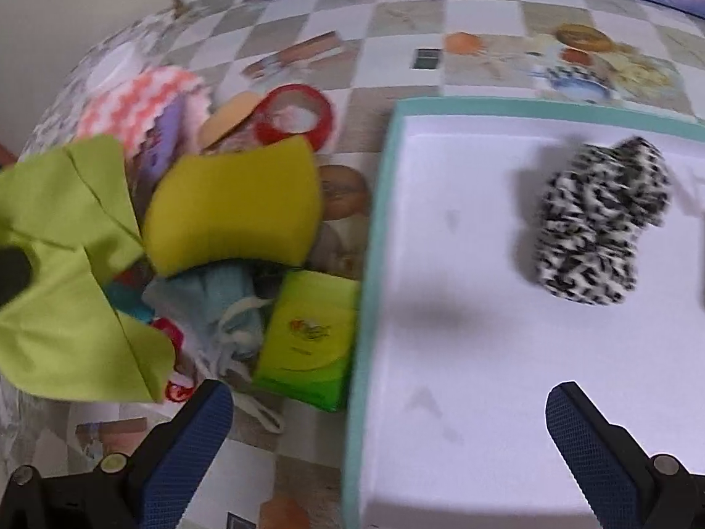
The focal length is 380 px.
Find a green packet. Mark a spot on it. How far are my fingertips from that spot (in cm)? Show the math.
Where the fingertips would meet: at (389, 375), depth ≈ 12.9 cm
Green packet: at (305, 358), depth ≈ 17.2 cm
Forward = object depth − fingertip depth = 17.2 − 12.9 = 4.3 cm
Right of the fingertips ≈ -3.9 cm
Down from the fingertips ≈ 0.5 cm
Total distance = √(forward² + right² + down²) = √(4.3² + (-3.9)² + 0.5²) = 5.8 cm
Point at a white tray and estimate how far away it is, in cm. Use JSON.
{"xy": [456, 473], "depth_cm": 16.2}
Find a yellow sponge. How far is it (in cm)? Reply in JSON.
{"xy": [250, 205], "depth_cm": 17.7}
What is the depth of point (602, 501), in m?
0.066
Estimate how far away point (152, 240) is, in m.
0.165
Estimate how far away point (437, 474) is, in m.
0.163
